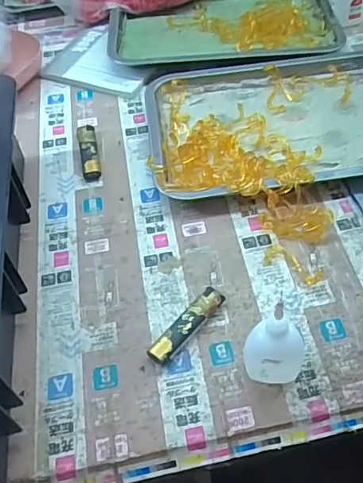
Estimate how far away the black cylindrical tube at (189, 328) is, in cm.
41.8
